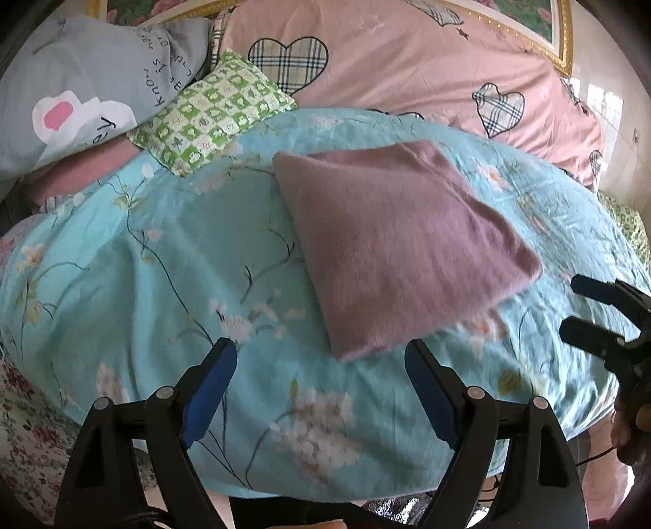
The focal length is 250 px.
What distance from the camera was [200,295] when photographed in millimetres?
203

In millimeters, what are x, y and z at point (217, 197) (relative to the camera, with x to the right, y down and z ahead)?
(-148, -109, 327)

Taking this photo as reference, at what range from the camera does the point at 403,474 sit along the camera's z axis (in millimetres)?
132

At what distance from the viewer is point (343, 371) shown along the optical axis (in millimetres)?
173

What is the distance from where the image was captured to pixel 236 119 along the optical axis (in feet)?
1.456

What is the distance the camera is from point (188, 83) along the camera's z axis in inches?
15.20

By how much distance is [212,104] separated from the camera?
0.418 metres

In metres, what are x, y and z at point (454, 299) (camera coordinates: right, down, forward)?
(0.106, 0.020, 0.177)

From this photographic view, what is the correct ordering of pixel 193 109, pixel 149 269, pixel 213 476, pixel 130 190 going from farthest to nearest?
pixel 193 109 > pixel 130 190 > pixel 149 269 > pixel 213 476

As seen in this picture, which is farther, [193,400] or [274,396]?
[274,396]

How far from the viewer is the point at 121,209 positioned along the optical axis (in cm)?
29.8

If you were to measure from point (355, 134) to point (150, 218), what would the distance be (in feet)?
1.377

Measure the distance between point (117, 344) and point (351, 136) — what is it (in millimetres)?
519

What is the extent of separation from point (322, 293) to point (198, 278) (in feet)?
0.396

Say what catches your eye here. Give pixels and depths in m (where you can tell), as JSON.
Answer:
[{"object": "green checked pillow", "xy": [212, 113], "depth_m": 0.416}, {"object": "mauve knit garment", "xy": [399, 244], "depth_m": 0.192}, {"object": "grey printed pillow", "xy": [88, 89]}, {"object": "floral sheet", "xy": [23, 427]}, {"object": "turquoise floral quilt", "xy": [163, 260], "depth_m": 0.233}]

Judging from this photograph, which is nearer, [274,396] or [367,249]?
[274,396]

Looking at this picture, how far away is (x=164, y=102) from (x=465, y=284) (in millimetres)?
567

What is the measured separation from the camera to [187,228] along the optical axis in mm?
280
